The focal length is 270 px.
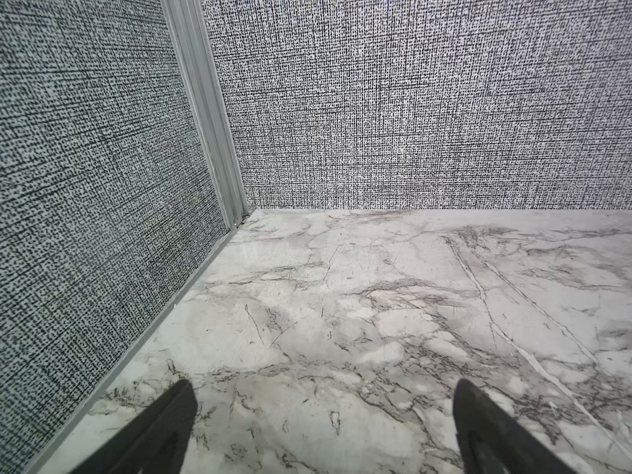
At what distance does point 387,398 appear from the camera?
0.206 meters

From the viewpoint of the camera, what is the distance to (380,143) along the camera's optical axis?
0.462 metres

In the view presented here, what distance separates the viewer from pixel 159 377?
242 mm

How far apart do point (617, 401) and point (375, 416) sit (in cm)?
17.6

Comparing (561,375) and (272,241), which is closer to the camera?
(561,375)

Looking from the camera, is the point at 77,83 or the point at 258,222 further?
the point at 258,222

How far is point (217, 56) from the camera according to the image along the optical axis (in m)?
0.444

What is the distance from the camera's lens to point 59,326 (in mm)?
267

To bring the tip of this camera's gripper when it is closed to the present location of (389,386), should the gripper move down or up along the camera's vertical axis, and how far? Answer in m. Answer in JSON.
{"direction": "down", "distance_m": 0.061}

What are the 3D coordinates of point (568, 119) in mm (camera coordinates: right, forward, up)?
(379, 395, 166)

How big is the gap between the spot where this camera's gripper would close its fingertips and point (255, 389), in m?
0.156

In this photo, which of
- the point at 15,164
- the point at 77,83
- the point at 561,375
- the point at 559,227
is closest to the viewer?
the point at 561,375

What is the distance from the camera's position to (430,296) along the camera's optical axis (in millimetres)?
289

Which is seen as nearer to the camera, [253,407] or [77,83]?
[253,407]

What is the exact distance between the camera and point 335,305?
29.2 centimetres

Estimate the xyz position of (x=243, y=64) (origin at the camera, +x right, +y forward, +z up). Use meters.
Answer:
(-0.118, 0.443, 0.263)

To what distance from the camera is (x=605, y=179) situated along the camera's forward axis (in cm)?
41.7

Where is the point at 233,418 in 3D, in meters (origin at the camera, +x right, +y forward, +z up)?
(-0.065, 0.206, -0.133)

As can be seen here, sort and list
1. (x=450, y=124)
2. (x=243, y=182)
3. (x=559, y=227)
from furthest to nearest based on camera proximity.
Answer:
(x=243, y=182), (x=450, y=124), (x=559, y=227)

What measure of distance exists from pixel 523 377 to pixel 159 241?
44.4 cm

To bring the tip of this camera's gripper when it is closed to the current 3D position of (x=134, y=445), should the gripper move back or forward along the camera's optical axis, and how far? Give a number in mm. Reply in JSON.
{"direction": "back", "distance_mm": 28}

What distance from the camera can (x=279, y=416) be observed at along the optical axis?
203 millimetres

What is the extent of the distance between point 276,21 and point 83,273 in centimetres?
40.7

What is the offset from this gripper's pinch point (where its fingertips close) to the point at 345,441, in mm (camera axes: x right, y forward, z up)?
(20, 92, -83)

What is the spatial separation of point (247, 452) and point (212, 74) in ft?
1.627

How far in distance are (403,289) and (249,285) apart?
0.187m

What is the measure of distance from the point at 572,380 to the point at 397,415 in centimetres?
14.3
